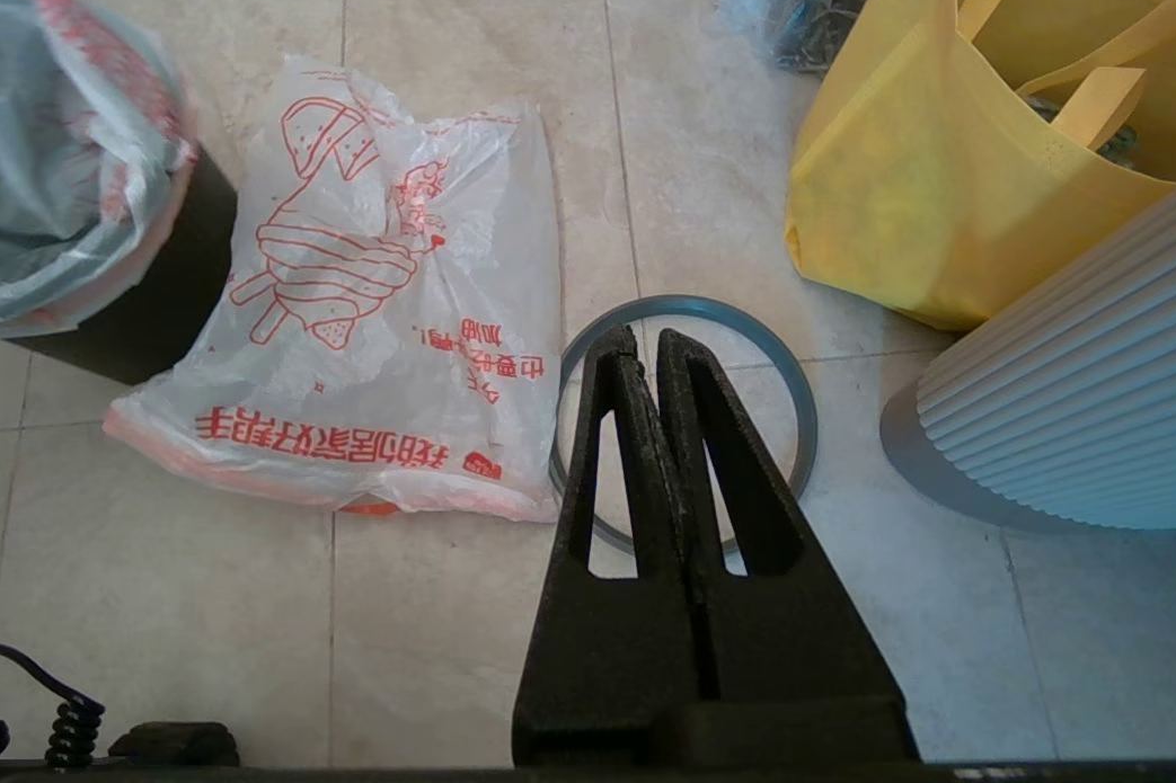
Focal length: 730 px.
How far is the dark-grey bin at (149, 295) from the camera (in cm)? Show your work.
Actual size ≈ 17.8 cm
Edges: (77, 366), (235, 213)
Size in the image = √((235 - 77)² + (366 - 213)²) = 220 px
Depth = focal length × actual size / size in the image = 730 × 17.8 / 220 = 59.1 cm
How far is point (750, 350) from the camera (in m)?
0.716
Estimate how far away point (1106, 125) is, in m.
0.418
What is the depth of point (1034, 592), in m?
0.651
